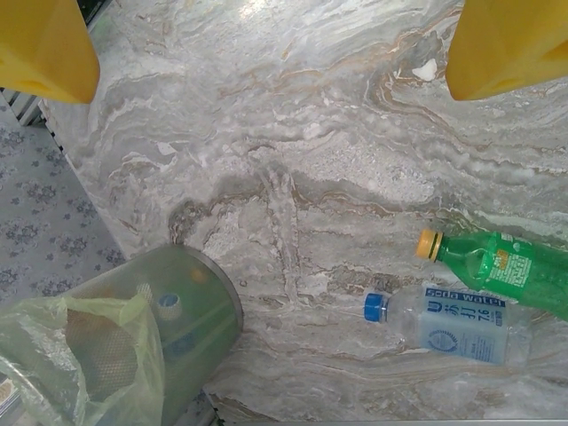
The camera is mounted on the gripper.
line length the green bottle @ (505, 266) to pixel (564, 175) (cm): 9.9
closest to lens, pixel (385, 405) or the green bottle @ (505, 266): green bottle @ (505, 266)
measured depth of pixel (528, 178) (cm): 32.4
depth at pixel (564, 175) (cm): 31.0
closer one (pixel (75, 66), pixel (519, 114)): pixel (75, 66)
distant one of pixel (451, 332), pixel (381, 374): pixel (381, 374)
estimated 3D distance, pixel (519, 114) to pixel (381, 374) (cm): 36.3
